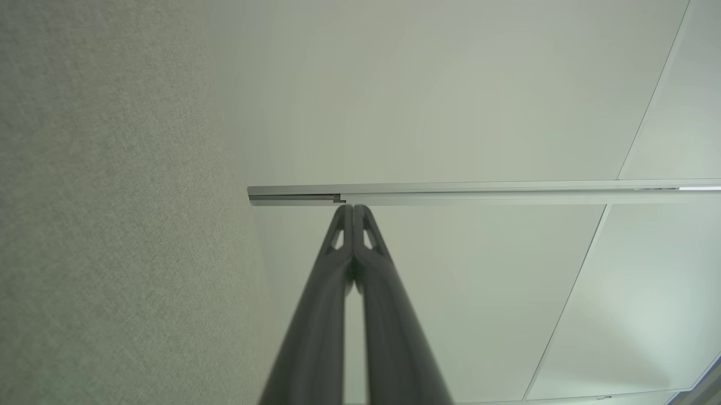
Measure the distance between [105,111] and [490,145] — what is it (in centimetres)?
64.0

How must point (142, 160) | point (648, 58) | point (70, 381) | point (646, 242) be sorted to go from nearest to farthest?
1. point (70, 381)
2. point (142, 160)
3. point (648, 58)
4. point (646, 242)

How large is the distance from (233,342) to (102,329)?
7.57 inches

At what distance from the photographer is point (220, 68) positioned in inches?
13.53

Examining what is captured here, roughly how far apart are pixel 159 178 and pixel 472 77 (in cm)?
56.6

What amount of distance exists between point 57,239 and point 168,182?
9.6cm

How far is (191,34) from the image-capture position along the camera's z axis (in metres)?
0.272

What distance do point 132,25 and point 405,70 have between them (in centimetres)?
46.1

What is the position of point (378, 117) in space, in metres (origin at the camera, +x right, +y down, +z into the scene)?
(0.038, -0.165, 0.593)

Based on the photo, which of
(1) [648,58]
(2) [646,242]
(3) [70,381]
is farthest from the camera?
(2) [646,242]

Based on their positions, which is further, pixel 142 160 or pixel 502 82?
pixel 502 82

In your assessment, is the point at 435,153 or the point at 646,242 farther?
the point at 646,242

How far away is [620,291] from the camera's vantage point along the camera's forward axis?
79.5cm

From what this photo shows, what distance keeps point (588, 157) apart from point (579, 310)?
0.516m

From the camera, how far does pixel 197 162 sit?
27.8cm

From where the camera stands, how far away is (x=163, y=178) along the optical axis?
0.226m

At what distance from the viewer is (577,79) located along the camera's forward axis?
55.5 centimetres

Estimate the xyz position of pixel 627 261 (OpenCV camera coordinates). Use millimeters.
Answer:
(760, 194, 755)

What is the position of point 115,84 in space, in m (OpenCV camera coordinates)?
(-0.167, -0.075, 0.181)

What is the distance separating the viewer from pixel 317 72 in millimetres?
556

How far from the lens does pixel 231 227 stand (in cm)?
34.8

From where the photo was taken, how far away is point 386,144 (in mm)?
618

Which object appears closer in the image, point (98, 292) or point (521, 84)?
point (98, 292)
